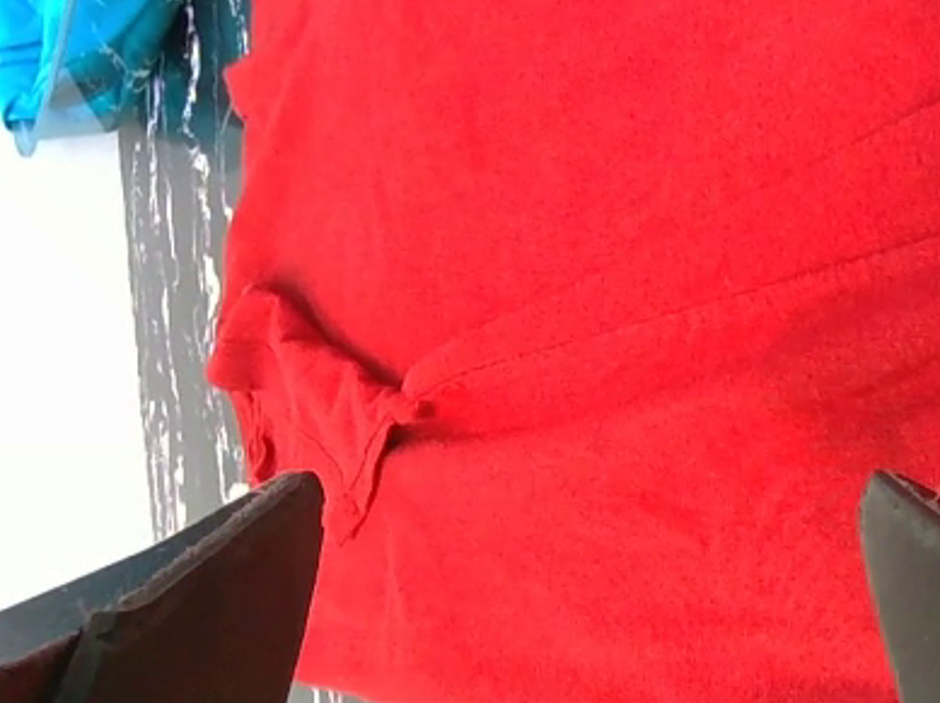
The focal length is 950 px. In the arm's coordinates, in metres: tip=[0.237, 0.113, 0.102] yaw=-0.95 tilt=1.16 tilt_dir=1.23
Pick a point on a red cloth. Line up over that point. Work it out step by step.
Red cloth: at (730, 150)
Spot straight below the gripper: (916, 456)
Error right in the image ~ -0.051 m
Error up in the image ~ 0.073 m
Image right, in the arm's axes = (cos(yaw), sin(yaw)) = (cos(-0.95), sin(-0.95)) = (0.582, -0.813)
Image up, in the arm's axes = (-sin(yaw), cos(yaw)) = (0.813, 0.582)
Move = error right * image right + error up * image up = -0.051 * (0.582, -0.813) + 0.073 * (0.813, 0.582) = (0.030, 0.084) m
Target = tip + move = (0.237, 0.113) + (0.030, 0.084) = (0.267, 0.197) m
Length of the move = sqrt(0.030**2 + 0.084**2) = 0.089 m
Lined up already (within 0.02 m)? 0.089 >= 0.02, so no
